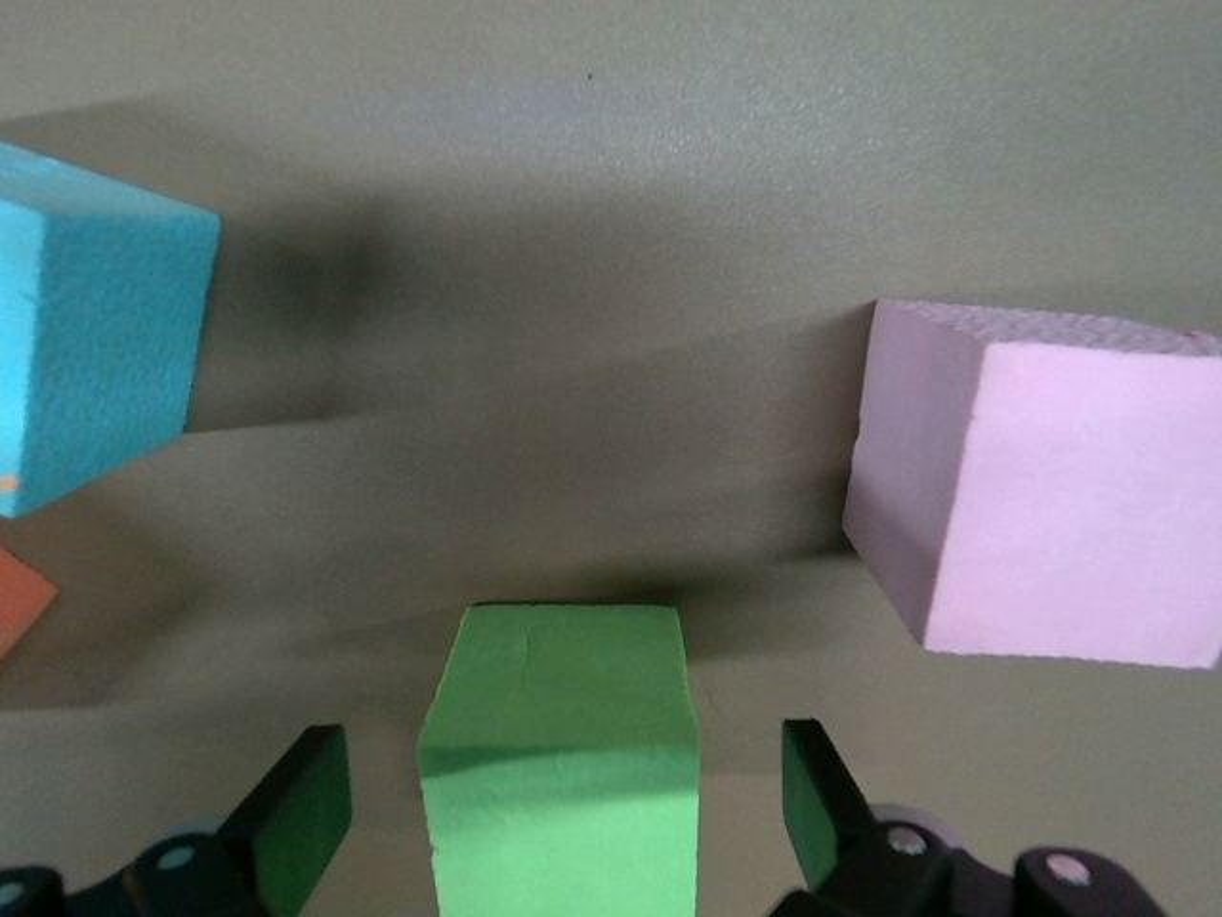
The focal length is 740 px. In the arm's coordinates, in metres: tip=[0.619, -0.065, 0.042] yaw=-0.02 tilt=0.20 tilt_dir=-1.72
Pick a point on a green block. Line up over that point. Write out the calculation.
Green block: pixel (560, 774)
Spot straight below the gripper: (566, 730)
Gap right in the picture: about 0.000 m
Gap up in the picture: about -0.002 m
Picture right, in the arm's axes = (cos(yaw), sin(yaw)) = (cos(-0.02), sin(-0.02)) = (1.000, -0.020)
Picture up, in the arm's axes = (-sin(yaw), cos(yaw)) = (0.020, 1.000)
Move = gap right * picture right + gap up * picture up = 0.000 * (1.000, -0.020) + (-0.002) * (0.020, 1.000) = (0.000, -0.002) m
Goal = tip + move = (0.619, -0.065) + (0.000, -0.002) = (0.619, -0.067) m
Length of the move = sqrt(0.000^2 + (-0.002)^2) = 0.002 m
Already lined up (within 0.02 m)? 0.002 < 0.02, so yes
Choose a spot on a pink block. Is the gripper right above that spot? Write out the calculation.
Pink block: pixel (1039, 488)
Spot straight below the gripper: (566, 730)
Gap right in the picture: about 0.089 m
Gap up in the picture: about 0.061 m
Picture right, in the arm's axes = (cos(yaw), sin(yaw)) = (cos(-0.02), sin(-0.02)) = (1.000, -0.020)
Picture up, in the arm's axes = (-sin(yaw), cos(yaw)) = (0.020, 1.000)
Move = gap right * picture right + gap up * picture up = 0.089 * (1.000, -0.020) + 0.061 * (0.020, 1.000) = (0.090, 0.059) m
Goal = tip + move = (0.619, -0.065) + (0.090, 0.059) = (0.709, -0.006) m
Length of the move = sqrt(0.090^2 + 0.059^2) = 0.108 m
Lined up (within 0.02 m)? 0.108 >= 0.02, so no
